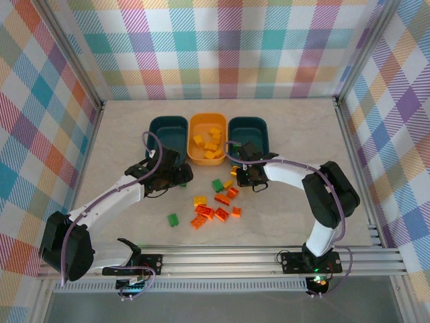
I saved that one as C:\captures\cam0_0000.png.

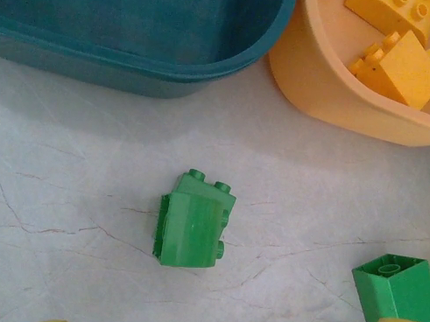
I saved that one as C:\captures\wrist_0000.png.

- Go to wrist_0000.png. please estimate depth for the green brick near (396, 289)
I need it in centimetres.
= 19.7
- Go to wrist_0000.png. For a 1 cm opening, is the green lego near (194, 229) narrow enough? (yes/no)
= no
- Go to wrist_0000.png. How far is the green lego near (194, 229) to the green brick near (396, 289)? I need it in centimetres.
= 12.7
